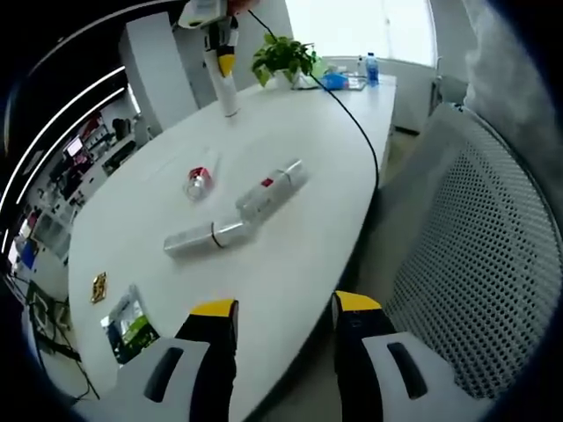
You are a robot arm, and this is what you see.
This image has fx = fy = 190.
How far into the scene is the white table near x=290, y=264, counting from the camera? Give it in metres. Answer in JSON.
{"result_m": 0.200}
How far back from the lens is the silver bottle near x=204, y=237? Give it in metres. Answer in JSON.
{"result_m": 0.212}
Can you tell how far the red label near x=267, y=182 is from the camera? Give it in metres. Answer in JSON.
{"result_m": 0.256}
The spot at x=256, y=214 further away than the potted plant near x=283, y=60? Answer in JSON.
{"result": false}
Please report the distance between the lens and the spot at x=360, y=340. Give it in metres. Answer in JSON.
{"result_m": 0.062}
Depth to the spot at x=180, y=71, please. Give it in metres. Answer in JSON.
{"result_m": 1.905}
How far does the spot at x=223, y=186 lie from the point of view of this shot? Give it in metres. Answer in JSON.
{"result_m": 0.323}
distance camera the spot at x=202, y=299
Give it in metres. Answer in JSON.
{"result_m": 0.184}
